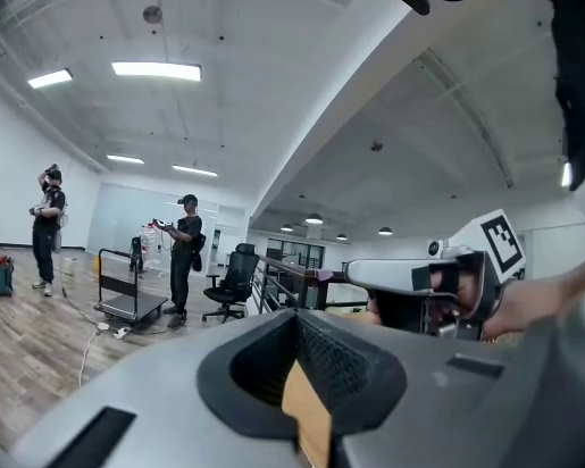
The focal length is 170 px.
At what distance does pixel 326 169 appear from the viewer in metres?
4.159

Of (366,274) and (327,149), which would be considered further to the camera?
(327,149)

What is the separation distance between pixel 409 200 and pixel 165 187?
8208 millimetres

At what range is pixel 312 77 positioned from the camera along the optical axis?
6.652ft

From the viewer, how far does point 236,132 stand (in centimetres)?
353.0

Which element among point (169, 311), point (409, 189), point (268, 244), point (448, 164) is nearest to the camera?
point (169, 311)

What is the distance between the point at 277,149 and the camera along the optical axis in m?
4.019

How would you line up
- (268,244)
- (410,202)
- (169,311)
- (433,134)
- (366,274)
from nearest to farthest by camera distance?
(366,274), (169,311), (433,134), (410,202), (268,244)

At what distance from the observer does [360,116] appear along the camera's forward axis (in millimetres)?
2383

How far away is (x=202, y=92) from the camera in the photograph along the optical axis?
2.370 m

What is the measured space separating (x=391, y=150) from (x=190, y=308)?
478.4 centimetres

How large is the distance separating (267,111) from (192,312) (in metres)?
3.799

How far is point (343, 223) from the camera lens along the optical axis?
6439mm

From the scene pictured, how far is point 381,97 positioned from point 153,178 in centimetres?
668.4

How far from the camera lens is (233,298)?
2092 mm

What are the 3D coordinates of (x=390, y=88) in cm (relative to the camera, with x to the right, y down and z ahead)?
(138.9, -205.0, 173.3)

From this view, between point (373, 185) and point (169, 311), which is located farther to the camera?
point (373, 185)

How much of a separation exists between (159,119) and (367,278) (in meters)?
5.199

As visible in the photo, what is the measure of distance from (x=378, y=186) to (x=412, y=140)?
1.997 metres

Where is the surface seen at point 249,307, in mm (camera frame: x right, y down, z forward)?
(-732, 1256, 2760)

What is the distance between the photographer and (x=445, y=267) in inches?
4.99

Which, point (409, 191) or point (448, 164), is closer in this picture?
point (448, 164)

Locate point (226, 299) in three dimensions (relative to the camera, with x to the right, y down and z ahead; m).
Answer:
(-0.832, 0.836, 2.029)
